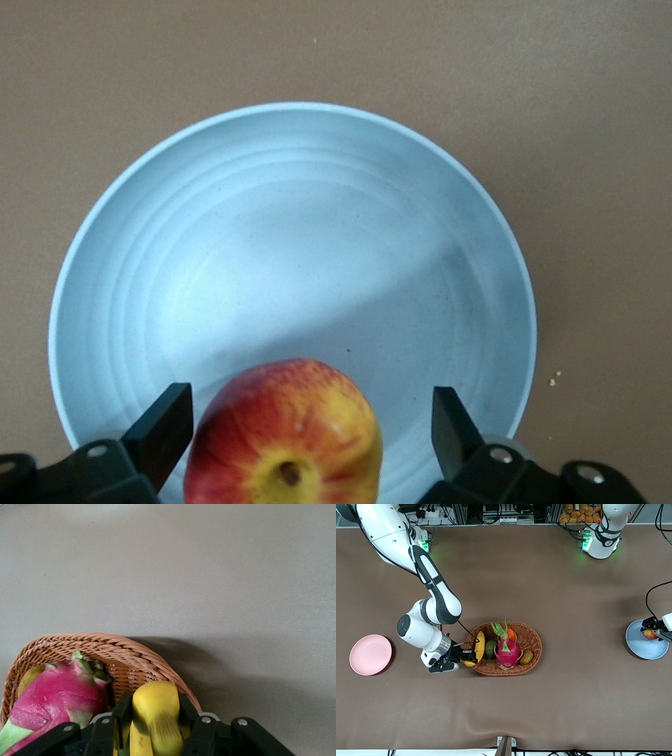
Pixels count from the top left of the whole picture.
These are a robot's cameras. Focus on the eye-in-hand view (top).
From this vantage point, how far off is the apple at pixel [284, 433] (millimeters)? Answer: 134 mm
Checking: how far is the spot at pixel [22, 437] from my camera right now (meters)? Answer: 0.186 m
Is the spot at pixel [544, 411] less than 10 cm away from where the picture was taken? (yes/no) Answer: no
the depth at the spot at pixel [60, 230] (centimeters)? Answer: 18.0 cm
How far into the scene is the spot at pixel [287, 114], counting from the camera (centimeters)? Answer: 16.2 cm
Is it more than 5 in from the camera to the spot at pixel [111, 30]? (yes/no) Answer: yes
